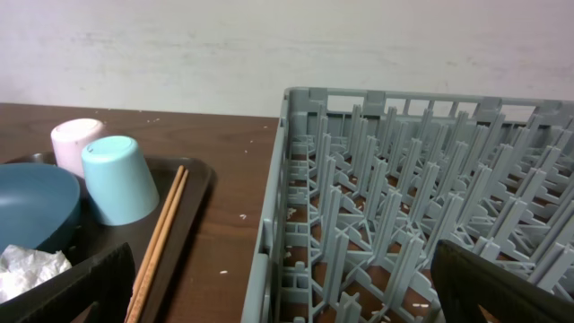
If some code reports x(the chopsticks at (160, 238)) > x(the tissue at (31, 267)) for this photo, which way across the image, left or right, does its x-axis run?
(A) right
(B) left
A
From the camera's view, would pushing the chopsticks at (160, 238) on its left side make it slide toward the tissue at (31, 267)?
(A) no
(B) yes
A
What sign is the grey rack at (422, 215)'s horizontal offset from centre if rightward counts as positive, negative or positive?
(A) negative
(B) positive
B
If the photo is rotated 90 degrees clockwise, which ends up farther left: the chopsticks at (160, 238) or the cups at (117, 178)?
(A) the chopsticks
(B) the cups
A
